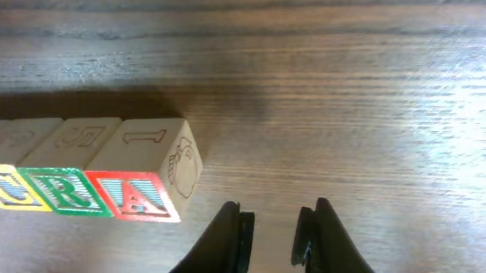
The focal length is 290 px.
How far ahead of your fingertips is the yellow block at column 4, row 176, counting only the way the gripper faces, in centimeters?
1.9 cm more.
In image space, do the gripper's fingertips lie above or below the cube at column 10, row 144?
In the 2D image, the gripper's fingertips are below the cube at column 10, row 144.
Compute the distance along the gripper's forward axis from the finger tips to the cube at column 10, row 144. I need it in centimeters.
Roughly 2.9 cm.
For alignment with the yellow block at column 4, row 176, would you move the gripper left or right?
Left, judging by the image.
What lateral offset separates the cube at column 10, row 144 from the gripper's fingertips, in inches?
4.0 in to the left to line up with the cube at column 10, row 144.
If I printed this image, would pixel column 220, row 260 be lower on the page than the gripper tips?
Yes.
